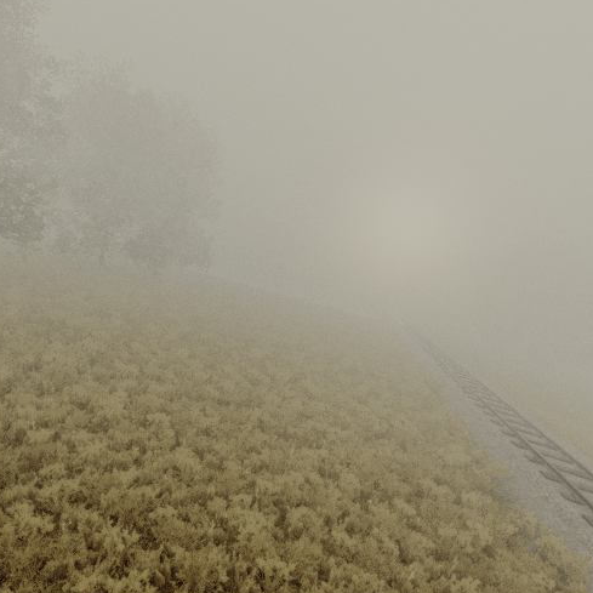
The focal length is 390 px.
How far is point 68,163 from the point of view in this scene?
107ft

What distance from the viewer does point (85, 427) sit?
28.8 feet

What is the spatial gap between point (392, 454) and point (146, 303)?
1709 cm

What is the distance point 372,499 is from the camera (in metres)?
9.00

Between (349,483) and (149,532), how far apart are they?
4.86m

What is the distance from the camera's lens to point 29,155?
2537cm

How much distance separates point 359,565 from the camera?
21.7 feet

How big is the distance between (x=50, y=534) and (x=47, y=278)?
796 inches

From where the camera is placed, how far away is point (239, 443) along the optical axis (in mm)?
9368

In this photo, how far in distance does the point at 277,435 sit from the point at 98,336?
816cm

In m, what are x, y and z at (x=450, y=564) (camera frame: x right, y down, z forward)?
(3.00, 5.26, 7.28)

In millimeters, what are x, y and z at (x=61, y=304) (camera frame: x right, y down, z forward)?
(-10923, 447, 17416)

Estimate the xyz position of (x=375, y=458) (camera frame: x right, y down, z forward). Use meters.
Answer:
(2.17, 4.55, 10.51)

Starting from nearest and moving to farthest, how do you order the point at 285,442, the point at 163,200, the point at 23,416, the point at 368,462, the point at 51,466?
the point at 51,466, the point at 23,416, the point at 368,462, the point at 285,442, the point at 163,200

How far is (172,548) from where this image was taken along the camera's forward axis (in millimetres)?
5438

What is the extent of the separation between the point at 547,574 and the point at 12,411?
11.4m

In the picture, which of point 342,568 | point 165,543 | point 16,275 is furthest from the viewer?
point 16,275

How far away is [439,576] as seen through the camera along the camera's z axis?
7138 millimetres

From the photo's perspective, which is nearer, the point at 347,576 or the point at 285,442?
the point at 347,576

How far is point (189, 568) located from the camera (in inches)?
224

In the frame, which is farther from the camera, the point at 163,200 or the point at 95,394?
the point at 163,200

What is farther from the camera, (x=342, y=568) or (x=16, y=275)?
(x=16, y=275)
